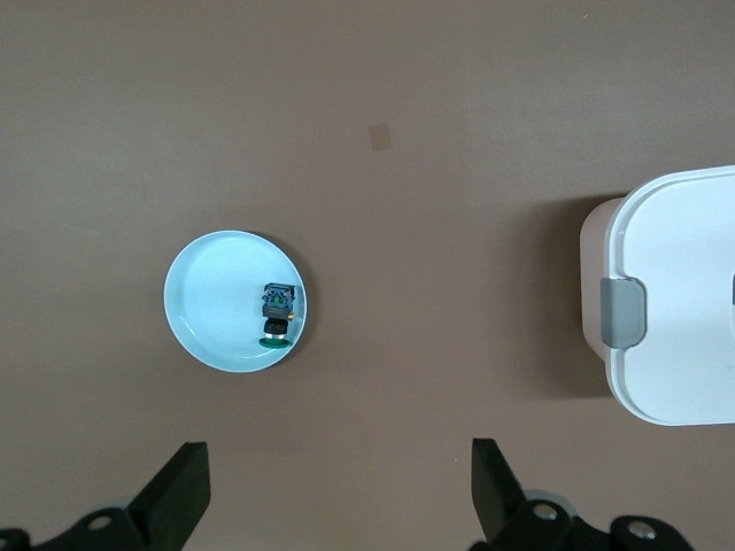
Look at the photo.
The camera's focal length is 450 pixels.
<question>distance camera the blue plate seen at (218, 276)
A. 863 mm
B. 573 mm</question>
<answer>B.</answer>
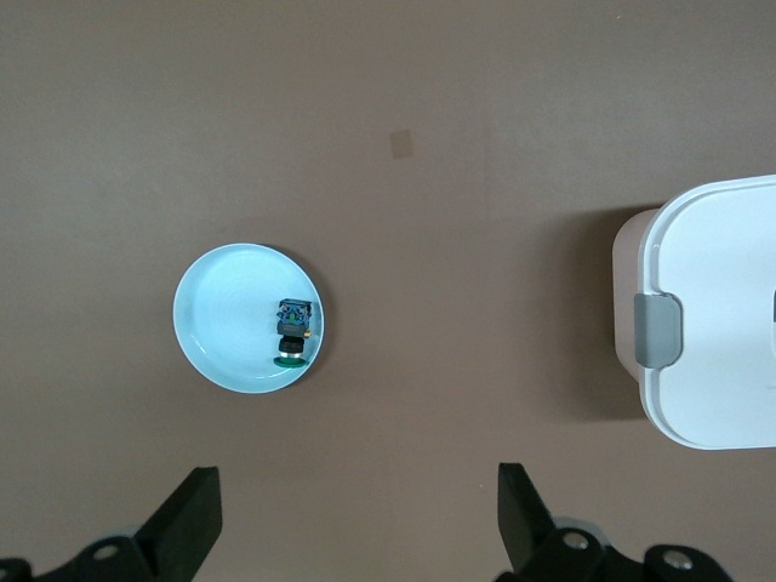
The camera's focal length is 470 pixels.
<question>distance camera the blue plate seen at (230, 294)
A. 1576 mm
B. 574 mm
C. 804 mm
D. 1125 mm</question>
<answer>B.</answer>
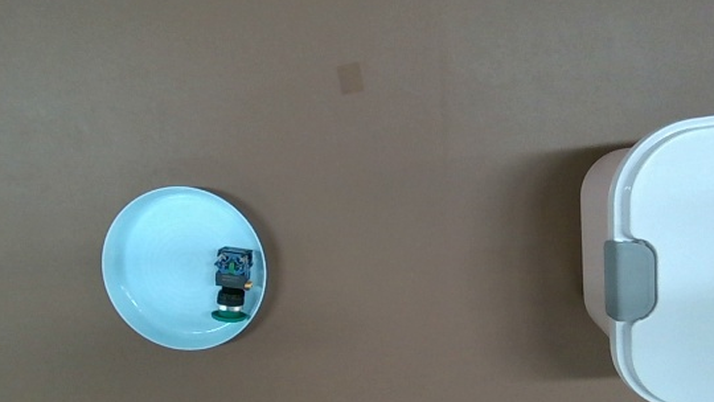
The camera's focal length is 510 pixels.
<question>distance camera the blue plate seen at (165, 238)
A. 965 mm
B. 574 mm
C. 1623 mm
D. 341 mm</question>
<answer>B.</answer>
